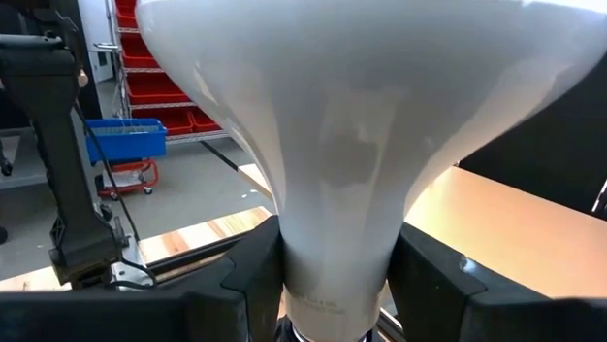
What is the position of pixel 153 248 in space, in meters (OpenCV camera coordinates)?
(-0.285, 0.147, 0.592)

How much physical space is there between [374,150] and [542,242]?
0.860 metres

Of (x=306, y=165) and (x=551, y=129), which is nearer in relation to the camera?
(x=306, y=165)

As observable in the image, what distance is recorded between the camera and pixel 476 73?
51mm

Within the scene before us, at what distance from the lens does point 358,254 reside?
0.259ft

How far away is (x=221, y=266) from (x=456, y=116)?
5.5 cm

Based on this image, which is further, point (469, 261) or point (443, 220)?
point (443, 220)

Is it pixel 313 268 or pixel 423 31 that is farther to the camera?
pixel 313 268

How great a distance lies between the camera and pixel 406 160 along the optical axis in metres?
0.063

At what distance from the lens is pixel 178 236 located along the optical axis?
24.76 inches

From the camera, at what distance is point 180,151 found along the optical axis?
2916mm

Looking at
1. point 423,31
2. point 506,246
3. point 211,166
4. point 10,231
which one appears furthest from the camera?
point 211,166

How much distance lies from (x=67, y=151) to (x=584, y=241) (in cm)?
103.6

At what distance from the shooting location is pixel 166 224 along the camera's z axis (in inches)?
75.17

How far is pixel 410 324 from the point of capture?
81 mm

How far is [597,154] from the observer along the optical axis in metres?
0.891

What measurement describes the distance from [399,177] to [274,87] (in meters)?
0.032

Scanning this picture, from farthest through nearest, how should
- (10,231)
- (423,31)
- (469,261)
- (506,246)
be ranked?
(10,231) → (506,246) → (469,261) → (423,31)

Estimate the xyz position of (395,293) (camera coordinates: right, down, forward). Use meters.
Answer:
(0.027, 0.036, 0.091)

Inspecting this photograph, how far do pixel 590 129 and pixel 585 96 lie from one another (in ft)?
0.318

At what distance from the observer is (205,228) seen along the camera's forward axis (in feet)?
2.156

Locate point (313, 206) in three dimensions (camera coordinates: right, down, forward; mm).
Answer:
(2, 8, 72)

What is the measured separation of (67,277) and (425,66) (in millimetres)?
529
